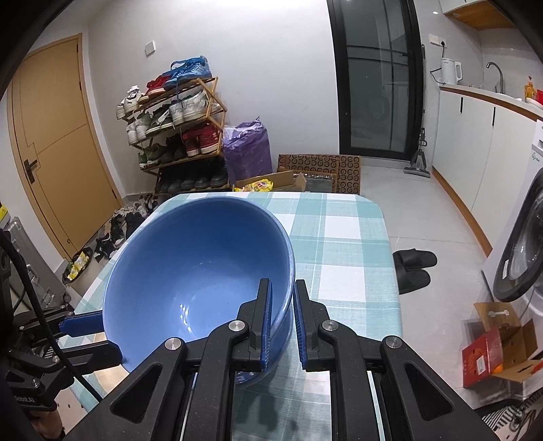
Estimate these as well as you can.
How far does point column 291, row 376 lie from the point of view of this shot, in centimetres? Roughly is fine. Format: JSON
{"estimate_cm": 23}
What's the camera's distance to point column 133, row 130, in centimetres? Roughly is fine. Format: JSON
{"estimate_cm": 93}
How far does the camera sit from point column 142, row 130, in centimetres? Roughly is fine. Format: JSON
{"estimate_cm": 93}
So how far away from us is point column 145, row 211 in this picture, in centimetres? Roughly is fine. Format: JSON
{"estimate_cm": 143}
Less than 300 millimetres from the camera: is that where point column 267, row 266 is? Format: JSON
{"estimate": true}
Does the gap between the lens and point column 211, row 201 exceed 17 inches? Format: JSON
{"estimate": false}
